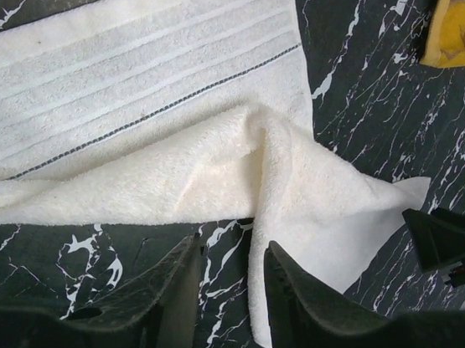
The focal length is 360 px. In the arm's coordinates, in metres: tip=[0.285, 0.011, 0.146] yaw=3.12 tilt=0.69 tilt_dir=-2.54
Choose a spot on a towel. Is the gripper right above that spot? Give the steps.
Towel: pixel (120, 114)
Spot straight below the gripper: (132, 154)
Gap right in the image ≈ -0.002 m
Gap up in the image ≈ 0.024 m
Image right, in the arm's axes = (cos(yaw), sin(yaw)) = (cos(3.12), sin(3.12)) = (-1.000, 0.022)
Image up, in the arm's axes = (-sin(yaw), cos(yaw)) = (-0.022, -1.000)
Move = gap right · image right + gap up · image up = -0.002 · (-1.000, 0.022) + 0.024 · (-0.022, -1.000) = (0.001, -0.024) m
Target = tip + move = (0.285, 0.011) + (0.001, -0.024) = (0.286, -0.013) m
Distance to move = √(0.001² + (-0.024)²) = 0.024 m
Lined up (within 0.02 m)? 0.024 ≥ 0.02, so no
